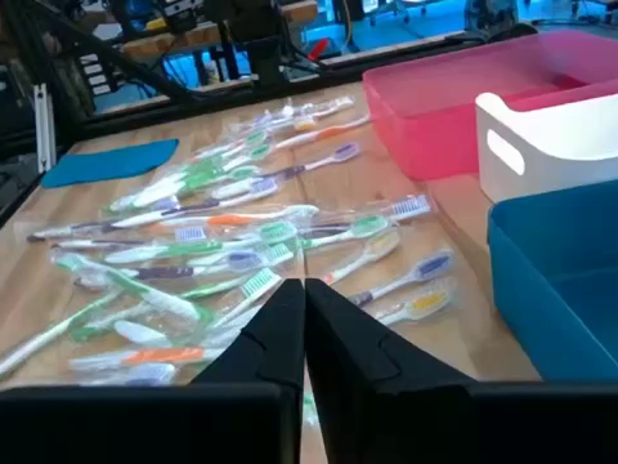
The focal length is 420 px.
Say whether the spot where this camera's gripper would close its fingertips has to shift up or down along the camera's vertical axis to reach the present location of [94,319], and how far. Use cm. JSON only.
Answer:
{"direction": "down", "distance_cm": 5.1}

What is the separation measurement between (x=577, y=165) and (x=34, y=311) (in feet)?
1.388

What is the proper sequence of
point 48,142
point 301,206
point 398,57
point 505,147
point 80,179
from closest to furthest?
point 505,147
point 301,206
point 80,179
point 48,142
point 398,57

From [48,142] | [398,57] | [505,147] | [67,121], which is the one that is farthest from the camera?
[398,57]

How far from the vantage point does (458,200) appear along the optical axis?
38.8 centimetres

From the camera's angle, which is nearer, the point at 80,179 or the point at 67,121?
the point at 80,179

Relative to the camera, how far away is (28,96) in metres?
0.657

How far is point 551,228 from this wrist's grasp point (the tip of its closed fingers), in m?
0.244

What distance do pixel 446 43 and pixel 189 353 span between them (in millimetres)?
704

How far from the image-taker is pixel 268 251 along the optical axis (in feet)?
1.169

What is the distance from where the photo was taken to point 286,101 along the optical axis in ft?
2.272

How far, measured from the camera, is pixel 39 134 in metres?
0.617

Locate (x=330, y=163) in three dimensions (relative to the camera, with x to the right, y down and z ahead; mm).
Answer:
(23, -79, 485)

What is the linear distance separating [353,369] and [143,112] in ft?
2.510

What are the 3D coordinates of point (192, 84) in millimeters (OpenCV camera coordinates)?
(-205, -259, 719)

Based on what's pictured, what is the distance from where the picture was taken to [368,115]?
1.897 feet

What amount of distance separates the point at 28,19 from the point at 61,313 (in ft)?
1.681

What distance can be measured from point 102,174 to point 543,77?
0.601m

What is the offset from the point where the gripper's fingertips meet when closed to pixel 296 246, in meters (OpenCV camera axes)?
(-0.012, -0.006, 0.252)

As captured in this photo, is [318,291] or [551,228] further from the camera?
[551,228]

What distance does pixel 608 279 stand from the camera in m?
0.288

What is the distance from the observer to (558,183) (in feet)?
0.915

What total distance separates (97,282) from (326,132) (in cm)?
33.7

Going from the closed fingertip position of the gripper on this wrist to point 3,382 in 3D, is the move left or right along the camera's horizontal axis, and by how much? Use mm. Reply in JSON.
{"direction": "left", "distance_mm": 223}

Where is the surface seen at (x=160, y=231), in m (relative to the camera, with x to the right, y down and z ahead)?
(-0.151, -0.001, 0.413)

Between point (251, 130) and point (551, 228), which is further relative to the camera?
point (251, 130)

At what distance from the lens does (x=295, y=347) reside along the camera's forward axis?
0.069 metres
